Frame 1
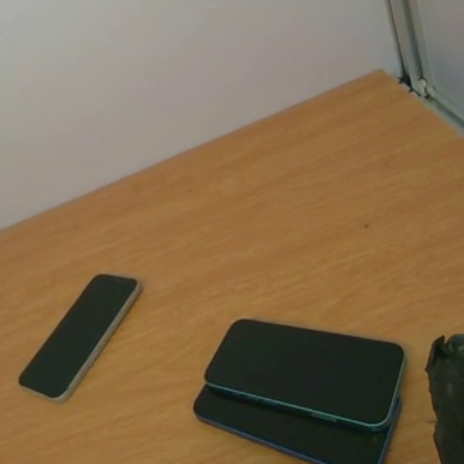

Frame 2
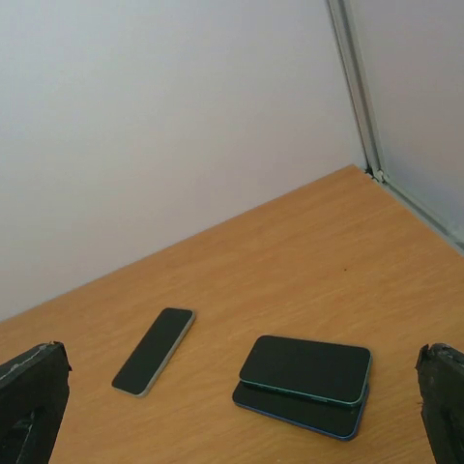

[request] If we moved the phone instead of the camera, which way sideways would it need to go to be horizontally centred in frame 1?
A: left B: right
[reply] B: right
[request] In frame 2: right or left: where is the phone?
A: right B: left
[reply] B: left
